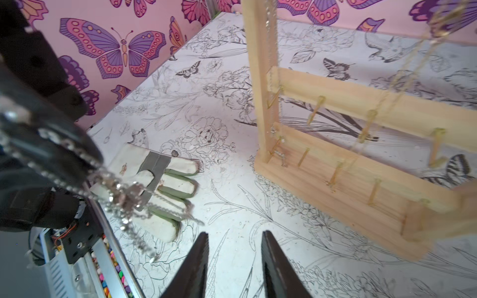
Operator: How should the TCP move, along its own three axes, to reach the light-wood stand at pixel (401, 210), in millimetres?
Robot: 227 millimeters right, 88 millimeters down and 107 millimeters forward
